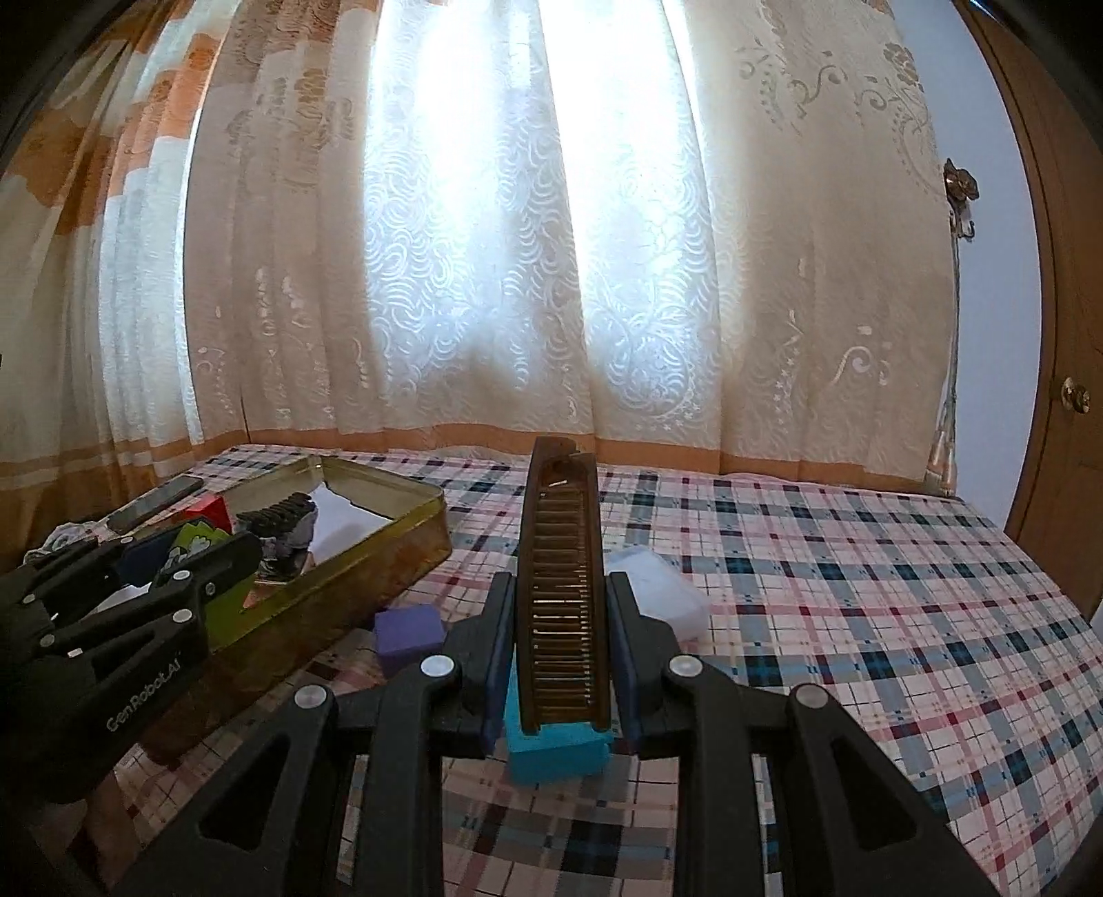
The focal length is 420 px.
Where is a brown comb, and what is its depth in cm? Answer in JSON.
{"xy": [560, 574], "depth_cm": 11.7}
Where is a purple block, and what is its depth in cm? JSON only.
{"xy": [407, 633], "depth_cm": 21.0}
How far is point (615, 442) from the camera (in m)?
0.492
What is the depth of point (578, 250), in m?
0.407
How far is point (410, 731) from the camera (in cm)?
5.8
